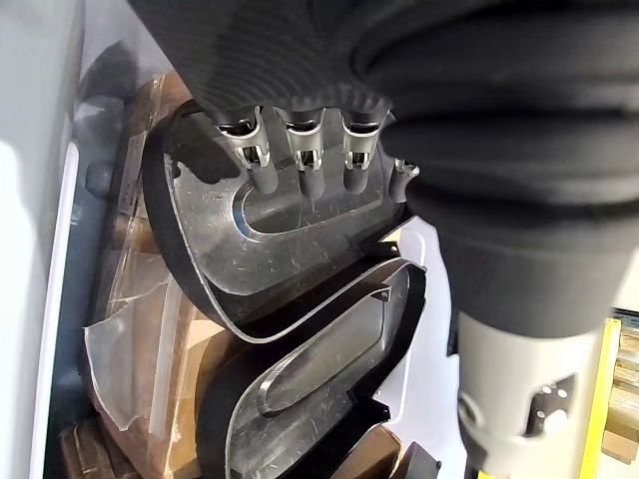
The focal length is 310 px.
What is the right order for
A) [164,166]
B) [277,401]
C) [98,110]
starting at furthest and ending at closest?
[98,110] > [277,401] > [164,166]

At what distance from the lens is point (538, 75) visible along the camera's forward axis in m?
0.041

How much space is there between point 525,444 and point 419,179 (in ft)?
0.207

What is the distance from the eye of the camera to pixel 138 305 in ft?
0.837

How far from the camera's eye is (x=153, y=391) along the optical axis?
9.38 inches

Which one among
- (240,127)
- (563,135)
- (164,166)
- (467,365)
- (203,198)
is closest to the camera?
(563,135)

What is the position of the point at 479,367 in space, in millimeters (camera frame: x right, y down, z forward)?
(33, 24, 68)

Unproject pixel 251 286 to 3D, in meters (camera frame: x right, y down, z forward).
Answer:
(-0.059, 0.023, 0.244)

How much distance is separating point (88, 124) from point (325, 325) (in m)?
0.360

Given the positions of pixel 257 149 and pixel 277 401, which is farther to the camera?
pixel 277 401

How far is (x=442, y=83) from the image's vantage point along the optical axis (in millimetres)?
51

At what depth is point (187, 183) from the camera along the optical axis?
0.675 ft

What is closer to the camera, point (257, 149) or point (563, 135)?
point (563, 135)

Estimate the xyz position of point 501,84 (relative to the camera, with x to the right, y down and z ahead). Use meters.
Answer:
(0.025, -0.025, 0.045)

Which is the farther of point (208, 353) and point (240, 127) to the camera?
point (208, 353)

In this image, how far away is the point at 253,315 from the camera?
23.6cm

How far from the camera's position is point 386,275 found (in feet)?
0.989

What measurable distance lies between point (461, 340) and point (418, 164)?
0.134 feet

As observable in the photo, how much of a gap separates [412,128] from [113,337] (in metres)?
0.269

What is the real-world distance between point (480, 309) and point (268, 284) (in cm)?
20.8

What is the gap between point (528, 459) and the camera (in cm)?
7.0

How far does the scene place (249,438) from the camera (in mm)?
268

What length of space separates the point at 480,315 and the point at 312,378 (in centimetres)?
28.1
